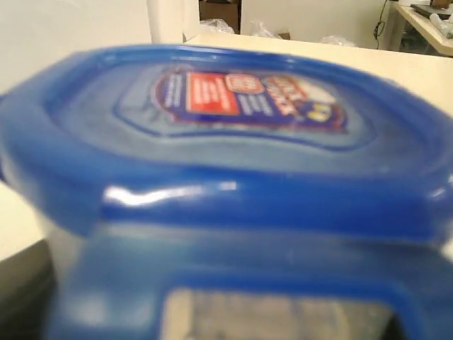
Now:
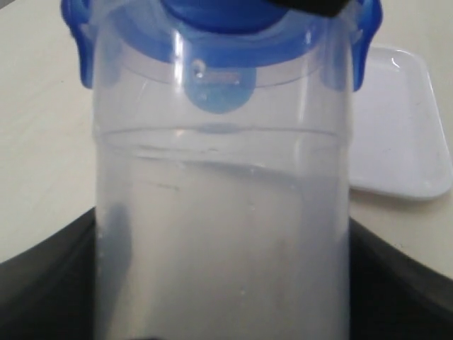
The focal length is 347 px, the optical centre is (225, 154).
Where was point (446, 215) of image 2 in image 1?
out of view
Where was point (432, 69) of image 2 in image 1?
out of view
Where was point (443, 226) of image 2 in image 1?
out of view
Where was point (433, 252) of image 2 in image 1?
out of view
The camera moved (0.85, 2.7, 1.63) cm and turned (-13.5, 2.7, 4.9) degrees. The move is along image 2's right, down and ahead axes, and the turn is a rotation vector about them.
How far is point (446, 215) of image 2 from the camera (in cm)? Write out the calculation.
Match in image 1: out of view, so can't triangulate
Depth ≈ 21.7 cm
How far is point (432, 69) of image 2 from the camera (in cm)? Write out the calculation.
Match in image 1: out of view, so can't triangulate
Depth ≈ 33.3 cm
